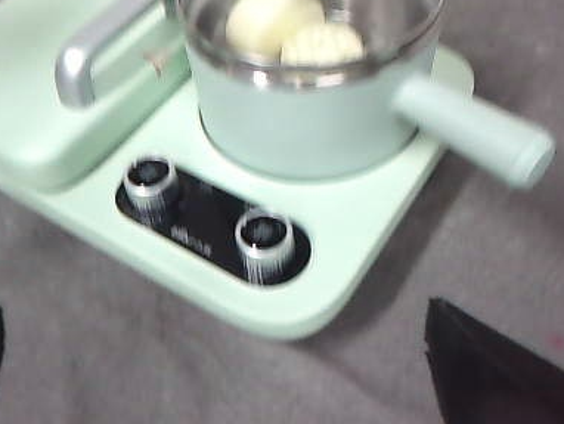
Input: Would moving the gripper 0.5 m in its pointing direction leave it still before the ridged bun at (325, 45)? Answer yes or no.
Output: no
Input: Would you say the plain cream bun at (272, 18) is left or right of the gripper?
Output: right
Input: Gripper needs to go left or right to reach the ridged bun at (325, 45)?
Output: right
